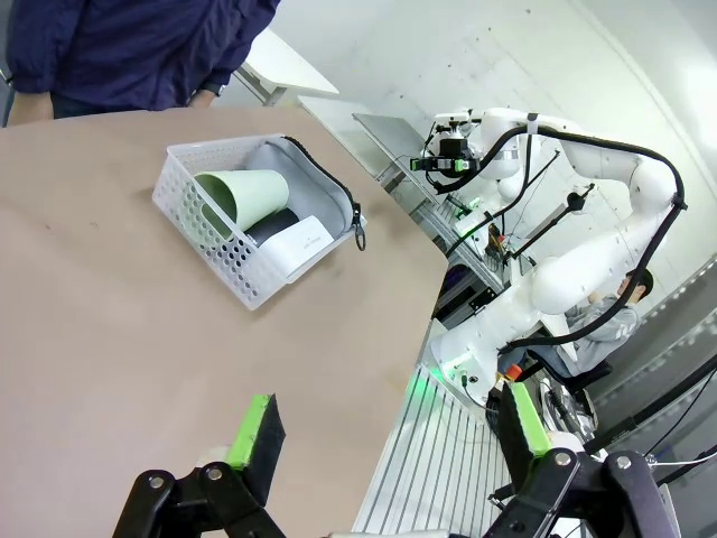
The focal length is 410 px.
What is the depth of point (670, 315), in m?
2.646
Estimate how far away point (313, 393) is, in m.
0.452
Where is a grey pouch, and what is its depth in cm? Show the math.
Pixel: (317, 195)
Edges: (295, 214), (331, 175)
Size in pixels = sqrt((331 - 295)**2 + (214 - 175)**2) = 53 px
Real size ~ 8.1 cm
Distance from the camera = focal length * real size / size in pixels = 410 * 8.1 / 53 = 62.7 cm
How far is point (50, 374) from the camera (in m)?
0.252
